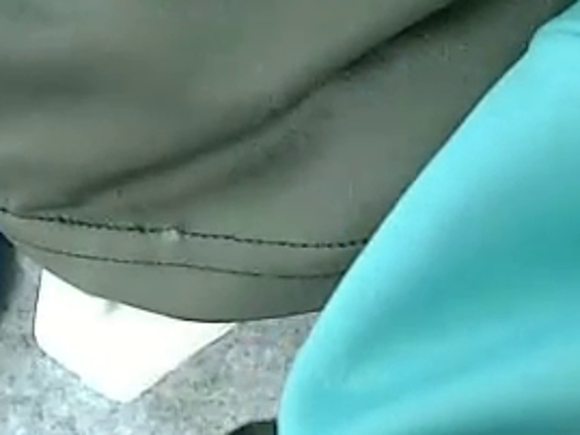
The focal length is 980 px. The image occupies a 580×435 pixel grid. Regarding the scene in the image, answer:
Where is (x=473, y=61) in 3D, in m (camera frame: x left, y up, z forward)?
(-0.031, 0.026, 0.164)

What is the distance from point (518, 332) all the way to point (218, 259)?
0.233 ft

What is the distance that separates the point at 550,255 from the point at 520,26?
0.048 metres

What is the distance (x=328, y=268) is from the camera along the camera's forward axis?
0.584ft

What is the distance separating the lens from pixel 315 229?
17.7 centimetres

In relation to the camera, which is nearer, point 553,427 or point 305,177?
point 553,427

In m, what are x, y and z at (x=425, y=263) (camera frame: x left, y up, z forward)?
(-0.018, -0.006, 0.126)

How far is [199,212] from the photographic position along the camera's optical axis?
185 millimetres

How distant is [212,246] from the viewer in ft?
0.607

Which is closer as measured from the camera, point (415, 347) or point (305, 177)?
point (415, 347)

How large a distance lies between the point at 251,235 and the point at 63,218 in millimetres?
41

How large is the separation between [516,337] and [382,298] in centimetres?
2.0

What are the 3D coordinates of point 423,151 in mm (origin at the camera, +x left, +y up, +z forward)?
(-23, 11, 169)

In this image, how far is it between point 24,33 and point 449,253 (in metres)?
0.089

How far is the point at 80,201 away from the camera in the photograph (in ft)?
0.631

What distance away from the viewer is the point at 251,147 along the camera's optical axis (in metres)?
0.178

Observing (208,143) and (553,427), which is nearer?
(553,427)

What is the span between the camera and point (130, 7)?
16.7cm

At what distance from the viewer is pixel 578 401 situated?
123mm

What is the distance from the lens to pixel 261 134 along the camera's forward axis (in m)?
0.176
